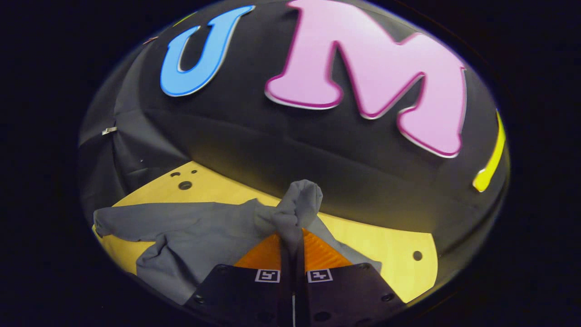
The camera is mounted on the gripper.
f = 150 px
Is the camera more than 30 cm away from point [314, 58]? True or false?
False

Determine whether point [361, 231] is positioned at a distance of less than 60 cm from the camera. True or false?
True

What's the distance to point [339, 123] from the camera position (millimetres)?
201 mm

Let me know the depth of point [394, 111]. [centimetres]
15.4 cm

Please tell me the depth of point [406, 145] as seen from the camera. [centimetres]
18.0 cm

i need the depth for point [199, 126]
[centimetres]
31.1 cm

